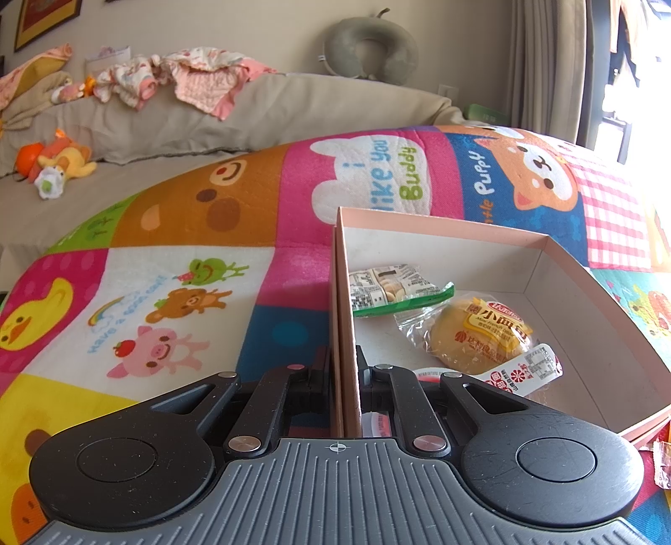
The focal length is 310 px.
Q1. From the camera's point of view, which is nearer: the spot at (454,444) or the spot at (393,247)?
A1. The spot at (454,444).

Q2. From the camera's point of view, which is nearer: the spot at (492,290) or the spot at (487,172)?
A2. The spot at (492,290).

Q3. From the camera's point of view, which is nearer: the spot at (335,535) or the spot at (113,105)?
A3. The spot at (335,535).

